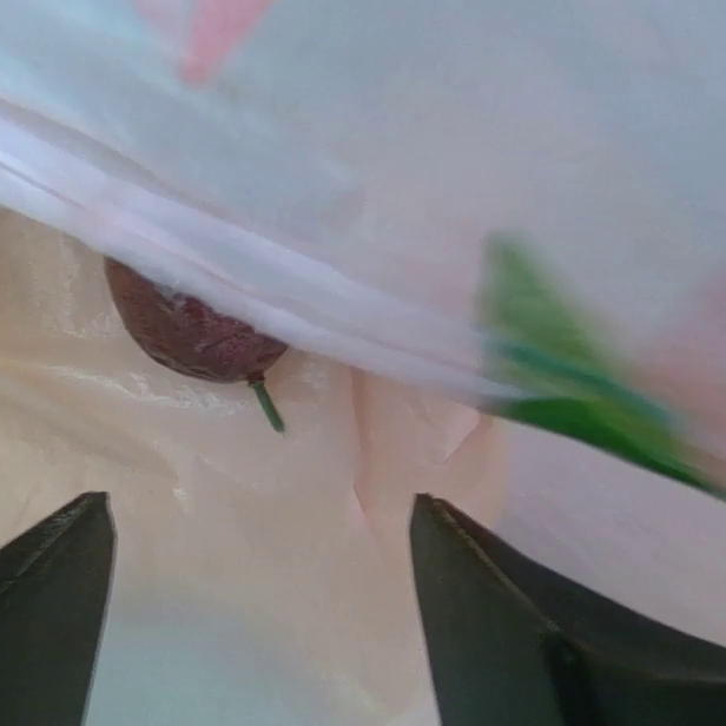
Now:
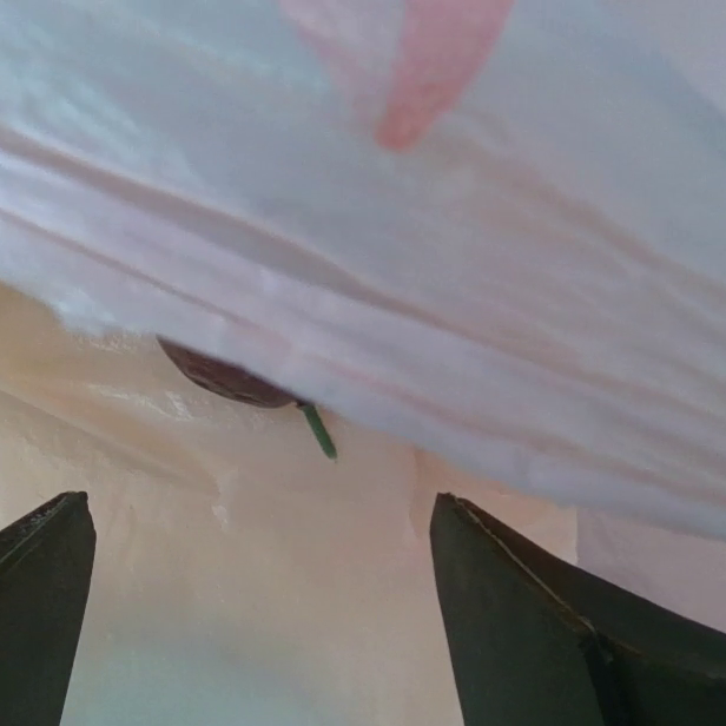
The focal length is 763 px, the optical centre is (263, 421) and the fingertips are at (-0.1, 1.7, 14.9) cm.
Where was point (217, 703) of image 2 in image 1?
[188, 664]
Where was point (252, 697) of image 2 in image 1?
[221, 658]
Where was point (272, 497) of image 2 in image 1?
[228, 478]
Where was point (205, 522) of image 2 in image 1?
[166, 504]
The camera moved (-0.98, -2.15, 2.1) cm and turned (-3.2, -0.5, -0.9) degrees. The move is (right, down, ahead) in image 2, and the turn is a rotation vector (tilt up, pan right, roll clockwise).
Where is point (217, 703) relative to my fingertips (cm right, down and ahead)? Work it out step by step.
In image 1: (188, 664)
Lens distortion: small
Without the rotation = (188, 664) rotated by (3.2, 0.5, 0.9) degrees = (192, 617)
Parallax in y = 617 - 703 = -86 px
Pixels from centre = 617 - 421 = 196 px
Depth = (focal length * move down - pixels from centre * move ahead) / parallax = (763 * (-2.15) - 196 * 2.1) / (-86) = (-1640.45 - 411.6) / (-86) = -2052.05 / (-86) = 23.9 cm
Right of the camera = (x - centre x) * depth / focal length = (217 - 263) * 23.9 / 763 = -1.4 cm
Down from the camera = (y - centre y) * depth / focal length = (703 - 421) * 23.9 / 763 = 8.8 cm
From the fingertips = (right, down, depth) - fingertips = (-1.4, 8.8, 23.9) - (-0.1, 1.7, 14.9) = (-1.3, 7.1, 9.0) cm
Would closing now pinch that exact spot? no
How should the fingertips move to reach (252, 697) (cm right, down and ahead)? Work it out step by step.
In image 1: (221, 658)
Lens distortion: small
Without the rotation = (221, 658) rotated by (3.2, 0.5, 0.9) degrees = (225, 611)
Parallax in y = 611 - 697 = -86 px
Pixels from centre = 611 - 421 = 190 px
Depth = (focal length * move down - pixels from centre * move ahead) / parallax = (763 * (-2.15) - 190 * 2.1) / (-86) = (-1640.45 - 399) / (-86) = -2039.45 / (-86) = 23.7 cm
Right of the camera = (x - centre x) * depth / focal length = (252 - 263) * 23.7 / 763 = -0.3 cm
Down from the camera = (y - centre y) * depth / focal length = (697 - 421) * 23.7 / 763 = 8.6 cm
From the fingertips = (right, down, depth) - fingertips = (-0.3, 8.6, 23.7) - (-0.1, 1.7, 14.9) = (-0.2, 6.9, 8.8) cm
Would closing now pinch that exact spot? no
